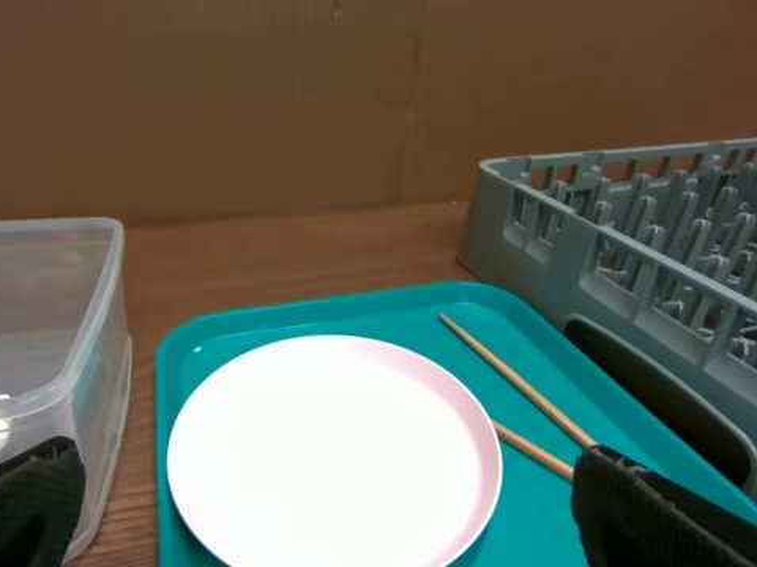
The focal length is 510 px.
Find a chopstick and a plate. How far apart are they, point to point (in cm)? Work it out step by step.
Chopstick: at (541, 402), depth ≈ 34.7 cm
Plate: at (335, 454), depth ≈ 30.3 cm
Gap across the image ≈ 14.2 cm
Depth gap = 34.7 - 30.3 = 4.4 cm
Total distance = √(gap across the image² + depth gap²) = √(14.2² + 4.4²) = 14.9 cm
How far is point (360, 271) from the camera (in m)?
0.515
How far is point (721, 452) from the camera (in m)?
0.308
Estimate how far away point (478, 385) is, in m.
0.368
